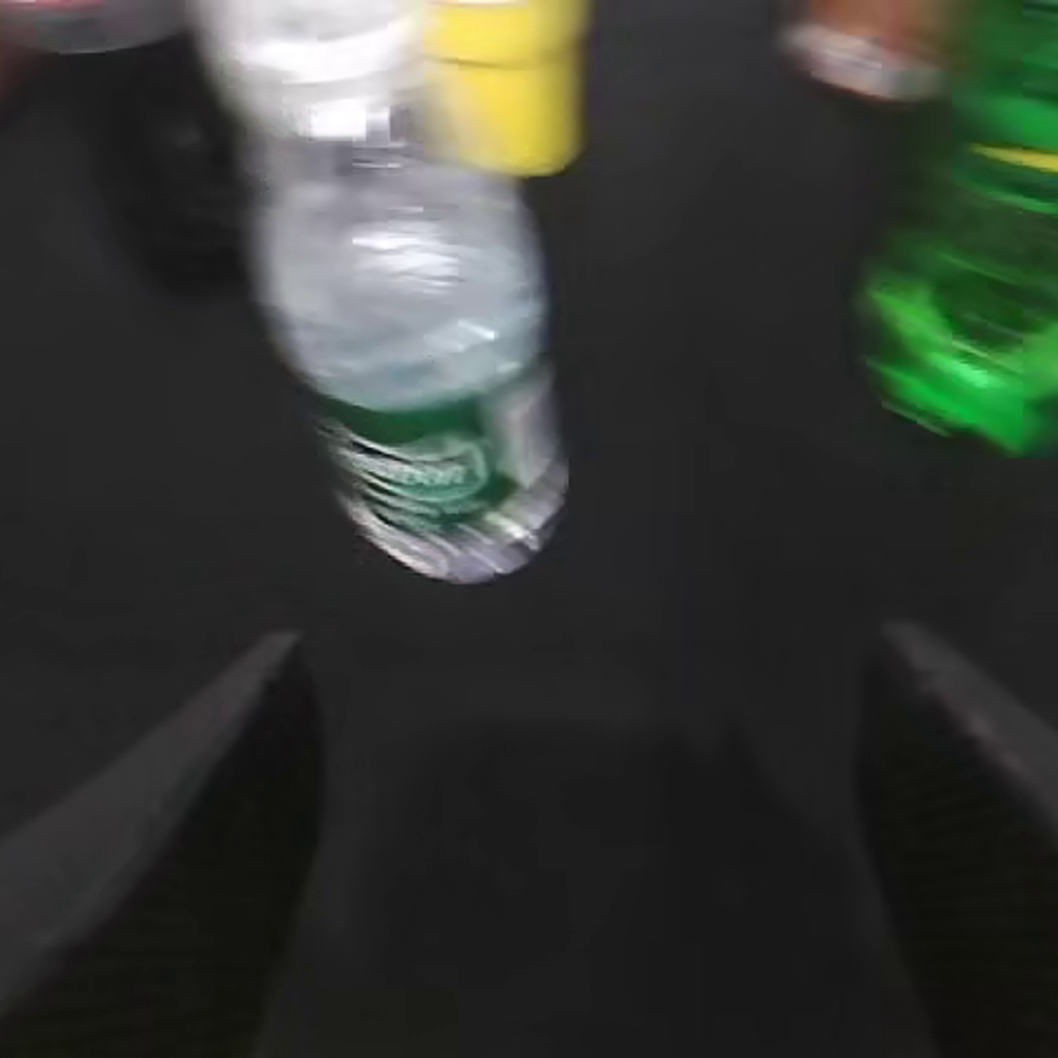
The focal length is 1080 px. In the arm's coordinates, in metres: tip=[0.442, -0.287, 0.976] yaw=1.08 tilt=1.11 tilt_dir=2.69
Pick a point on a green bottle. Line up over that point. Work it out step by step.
Green bottle: at (1021, 243)
Spot straight below the gripper: (631, 1022)
Gap right in the picture ≈ 0.103 m
Gap up in the picture ≈ 0.154 m
Picture right, in the arm's axes = (cos(yaw), sin(yaw)) = (cos(1.08), sin(1.08)) = (0.471, 0.882)
Picture up, in the arm's axes = (-sin(yaw), cos(yaw)) = (-0.882, 0.471)
Move = gap right * picture right + gap up * picture up = 0.103 * (0.471, 0.882) + 0.154 * (-0.882, 0.471) = (-0.087, 0.163) m
Target = tip + move = (0.442, -0.287) + (-0.087, 0.163) = (0.355, -0.124) m
Length of the move = sqrt((-0.087)^2 + 0.163^2) = 0.185 m
Lined up before moving (within 0.02 m)? 0.185 >= 0.02, so no
